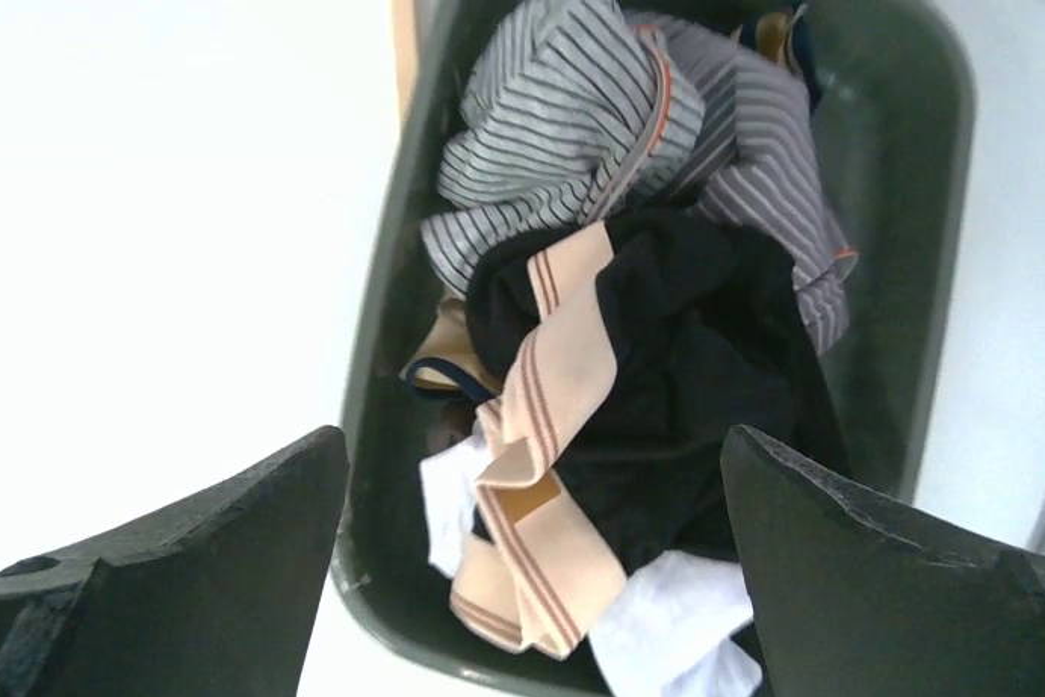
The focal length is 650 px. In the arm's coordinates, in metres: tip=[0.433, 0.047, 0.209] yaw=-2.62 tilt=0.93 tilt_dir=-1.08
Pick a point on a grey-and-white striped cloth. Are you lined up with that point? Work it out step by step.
Grey-and-white striped cloth: pixel (619, 105)
Spot straight below the gripper: (529, 424)
Error right in the picture ≈ 0.034 m
Error up in the picture ≈ 0.117 m
Picture right, in the arm's axes = (cos(yaw), sin(yaw)) = (cos(-2.62), sin(-2.62)) = (-0.867, -0.498)
Picture up, in the arm's axes = (-sin(yaw), cos(yaw)) = (0.498, -0.867)
Move = error right × picture right + error up × picture up = 0.034 × (-0.867, -0.498) + 0.117 × (0.498, -0.867) = (0.029, -0.118) m
Goal = tip + move = (0.433, 0.047) + (0.029, -0.118) = (0.462, -0.071) m
Length of the move = √(0.029² + (-0.118)²) = 0.122 m
Lined up (within 0.02 m)? 0.122 ≥ 0.02, so no
